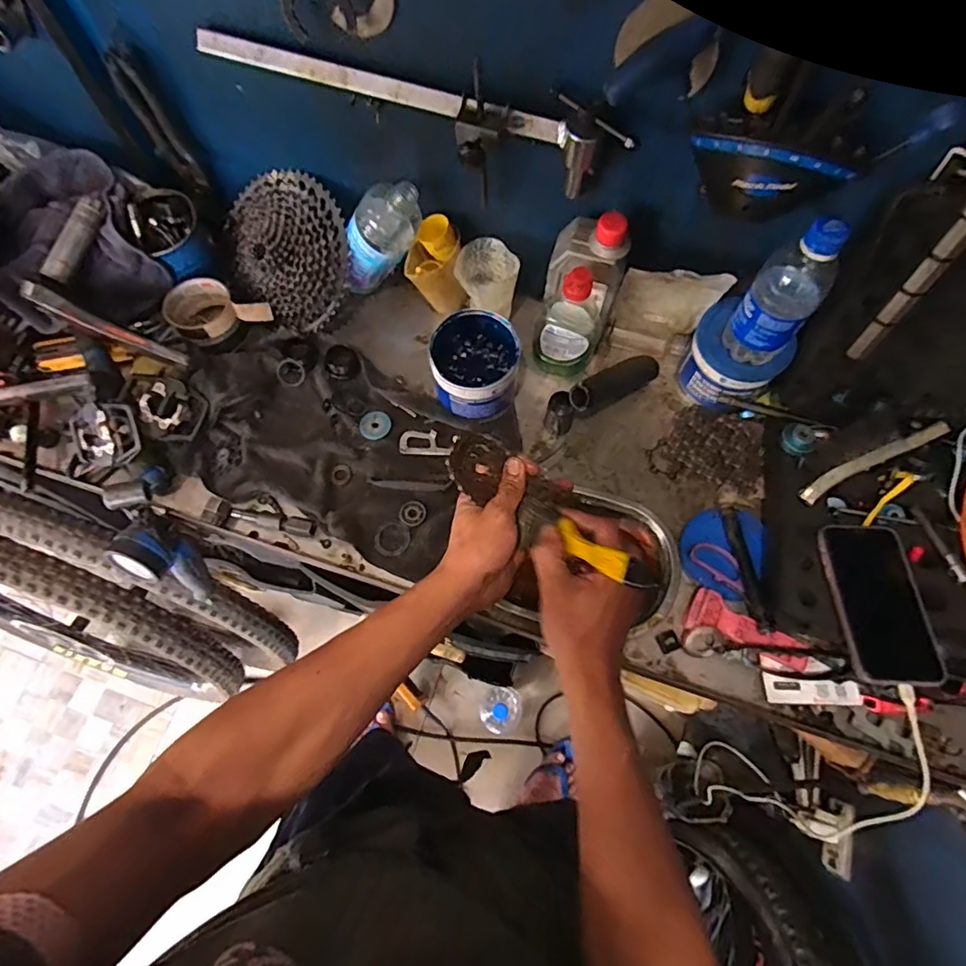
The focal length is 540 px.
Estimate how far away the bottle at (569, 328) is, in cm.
62.9
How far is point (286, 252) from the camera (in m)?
0.647
